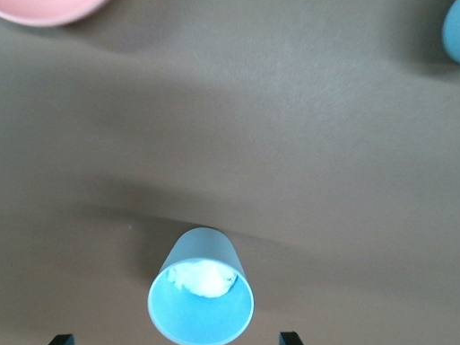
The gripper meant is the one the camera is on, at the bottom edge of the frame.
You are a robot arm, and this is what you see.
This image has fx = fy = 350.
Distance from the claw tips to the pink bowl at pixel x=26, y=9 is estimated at 0.226 m.
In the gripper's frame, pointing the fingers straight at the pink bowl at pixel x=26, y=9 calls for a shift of 0.103 m to the left and 0.183 m up.
